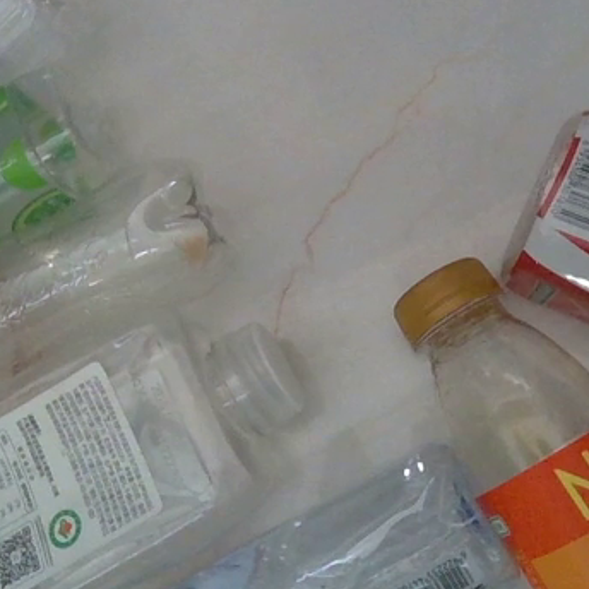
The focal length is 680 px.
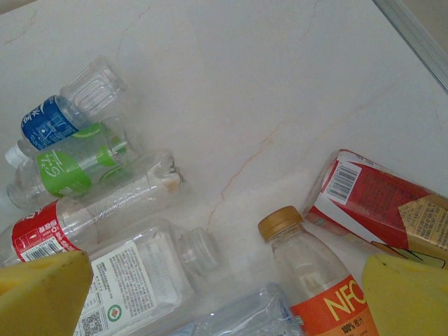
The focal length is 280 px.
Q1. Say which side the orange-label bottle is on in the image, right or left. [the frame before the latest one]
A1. right

